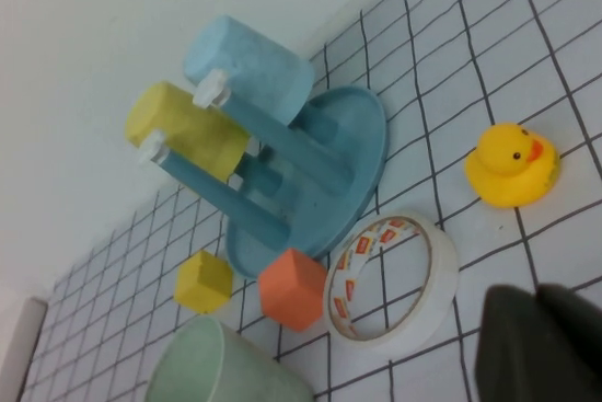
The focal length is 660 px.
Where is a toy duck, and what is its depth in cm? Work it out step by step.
Location: (511, 169)
Edges: (477, 144), (547, 191)
Size in the image = √((547 − 477)² + (191 − 144)²) = 84 px
Real size ≈ 3.7 cm
Distance = focal length × real size / size in the image = 660 × 3.7 / 84 = 29.1 cm
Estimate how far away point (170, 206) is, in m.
0.617
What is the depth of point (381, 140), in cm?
41.5
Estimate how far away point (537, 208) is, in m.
0.307
